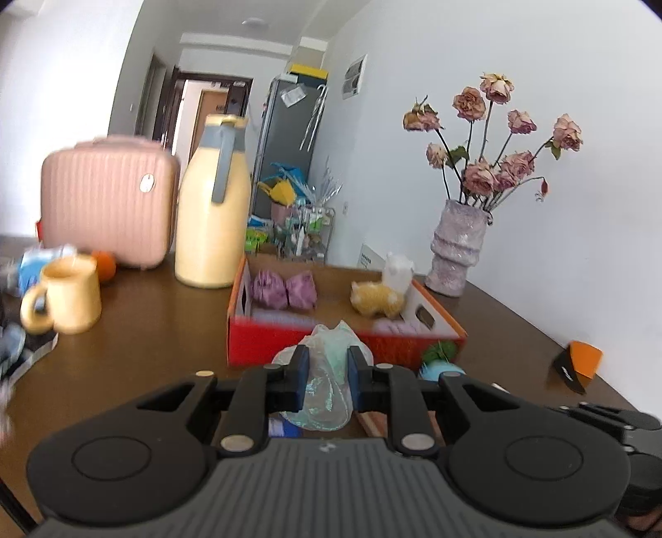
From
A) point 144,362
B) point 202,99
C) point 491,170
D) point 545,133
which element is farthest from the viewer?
point 202,99

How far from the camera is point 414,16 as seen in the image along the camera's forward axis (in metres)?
1.273

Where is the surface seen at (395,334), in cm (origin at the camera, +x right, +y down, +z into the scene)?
(8.4, 7.4, 38.4)

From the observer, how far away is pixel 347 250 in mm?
2013

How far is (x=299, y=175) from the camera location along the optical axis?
8.874ft

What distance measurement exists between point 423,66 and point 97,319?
1630 millimetres

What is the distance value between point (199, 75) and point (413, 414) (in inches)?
196.86

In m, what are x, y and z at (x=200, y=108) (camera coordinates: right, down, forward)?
(-2.021, -2.631, 4.037)

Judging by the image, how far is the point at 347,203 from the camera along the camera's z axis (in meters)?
2.084

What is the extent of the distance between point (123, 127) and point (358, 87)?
2.245 meters

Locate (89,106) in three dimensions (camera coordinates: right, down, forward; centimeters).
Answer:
(-207.8, -146.7, 175.7)

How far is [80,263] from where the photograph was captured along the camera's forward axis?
355 millimetres

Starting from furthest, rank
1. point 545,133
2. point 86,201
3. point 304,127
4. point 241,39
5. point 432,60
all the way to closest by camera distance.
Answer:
point 241,39 > point 304,127 > point 432,60 > point 545,133 > point 86,201

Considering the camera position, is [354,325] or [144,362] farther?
[354,325]

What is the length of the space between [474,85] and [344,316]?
103.2 centimetres

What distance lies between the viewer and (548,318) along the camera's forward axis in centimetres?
66.1

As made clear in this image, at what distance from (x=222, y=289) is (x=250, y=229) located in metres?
2.474

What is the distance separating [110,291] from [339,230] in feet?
5.974

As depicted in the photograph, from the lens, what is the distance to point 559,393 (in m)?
0.415

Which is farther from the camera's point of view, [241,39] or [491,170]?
[241,39]

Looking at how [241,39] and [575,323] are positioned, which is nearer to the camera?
[575,323]

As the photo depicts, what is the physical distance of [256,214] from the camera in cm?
315.7

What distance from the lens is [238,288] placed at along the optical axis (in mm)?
415
